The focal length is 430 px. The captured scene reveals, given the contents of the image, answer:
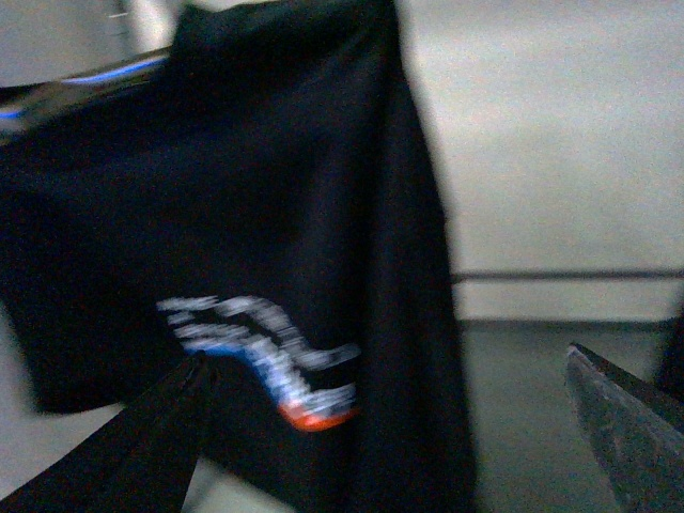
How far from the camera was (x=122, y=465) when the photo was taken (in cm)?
6.7

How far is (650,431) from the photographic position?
0.243ft

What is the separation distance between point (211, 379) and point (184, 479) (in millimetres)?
24

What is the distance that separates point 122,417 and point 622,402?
0.092 metres

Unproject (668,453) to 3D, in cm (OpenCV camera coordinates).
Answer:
(5.5, 3.2, 7.1)

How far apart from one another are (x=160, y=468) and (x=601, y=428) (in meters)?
0.087

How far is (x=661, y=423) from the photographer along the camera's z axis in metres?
0.072

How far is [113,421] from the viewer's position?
75 mm

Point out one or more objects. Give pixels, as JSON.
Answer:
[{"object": "low crossbar", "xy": [566, 276]}]

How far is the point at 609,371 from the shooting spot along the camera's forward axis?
0.086 meters

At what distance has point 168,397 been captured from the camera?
0.081m

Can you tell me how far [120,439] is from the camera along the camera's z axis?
0.230 feet

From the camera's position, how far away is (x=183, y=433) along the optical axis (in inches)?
3.35

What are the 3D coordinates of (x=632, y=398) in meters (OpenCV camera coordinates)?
(0.054, 0.025, 0.078)
